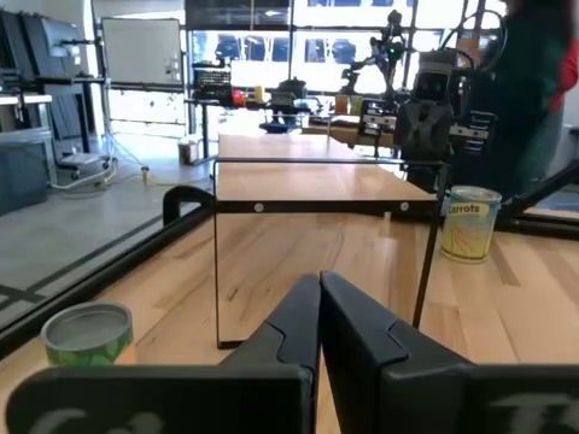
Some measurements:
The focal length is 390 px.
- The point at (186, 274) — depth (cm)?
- 50.6 cm.
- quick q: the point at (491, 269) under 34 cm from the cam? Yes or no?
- No.
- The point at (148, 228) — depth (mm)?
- 2869 mm.
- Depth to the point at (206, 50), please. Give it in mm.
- 4202 mm.
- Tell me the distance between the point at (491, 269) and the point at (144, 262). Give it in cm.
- 48.7 cm.
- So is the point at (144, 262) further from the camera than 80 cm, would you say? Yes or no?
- No.
